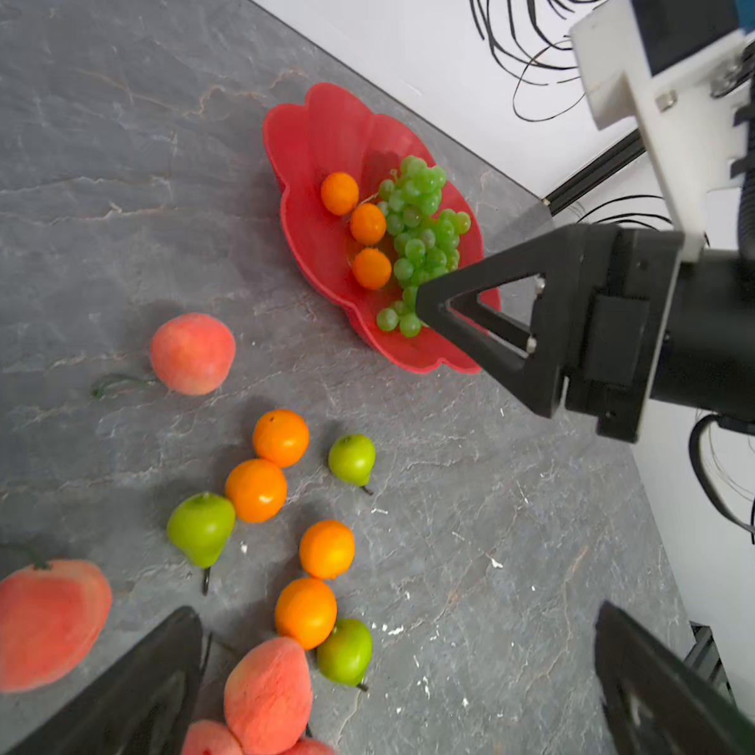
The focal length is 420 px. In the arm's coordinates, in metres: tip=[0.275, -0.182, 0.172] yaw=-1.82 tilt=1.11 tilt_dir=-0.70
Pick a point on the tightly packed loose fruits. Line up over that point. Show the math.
Tightly packed loose fruits: pixel (255, 489)
Where the gripper would land: (168, 625)
Error right in the image ~ 0.023 m
Error up in the image ~ 0.060 m
Image right, in the arm's axes = (cos(yaw), sin(yaw)) = (cos(-1.82), sin(-1.82)) = (-0.247, -0.969)
Image up, in the arm's axes = (-sin(yaw), cos(yaw)) = (0.969, -0.247)
Move = error right * image right + error up * image up = 0.023 * (-0.247, -0.969) + 0.060 * (0.969, -0.247) = (0.052, -0.037) m
New position = tip + move = (0.275, -0.182) + (0.052, -0.037) = (0.327, -0.219) m
Length of the move = sqrt(0.052**2 + (-0.037)**2) = 0.064 m
Lined up before the move (within 0.02 m)? 0.064 >= 0.02, so no
